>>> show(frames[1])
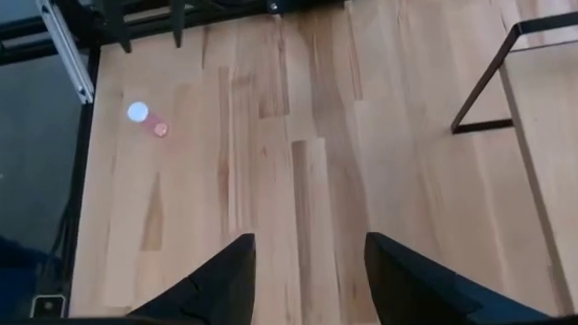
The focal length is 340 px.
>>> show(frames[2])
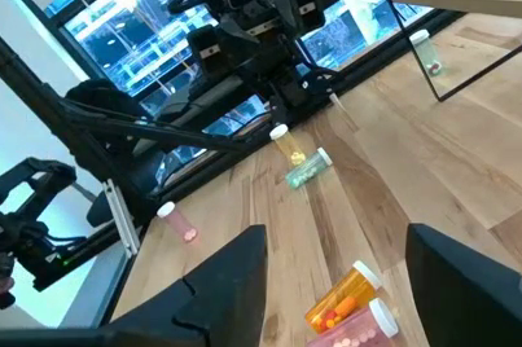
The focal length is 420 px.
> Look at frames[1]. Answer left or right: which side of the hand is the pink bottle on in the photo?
Left.
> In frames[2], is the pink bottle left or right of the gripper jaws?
Right.
